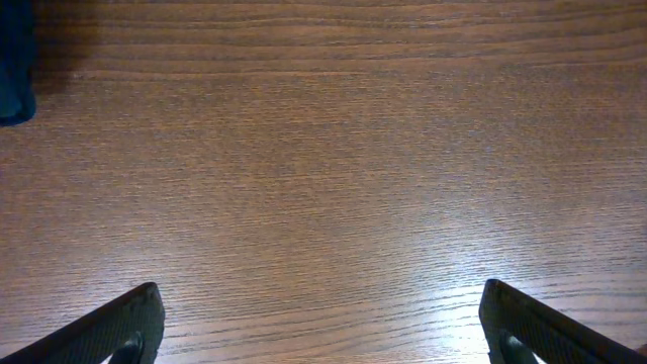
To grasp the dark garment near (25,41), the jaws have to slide left.
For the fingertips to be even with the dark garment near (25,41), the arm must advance 8.5 centimetres.
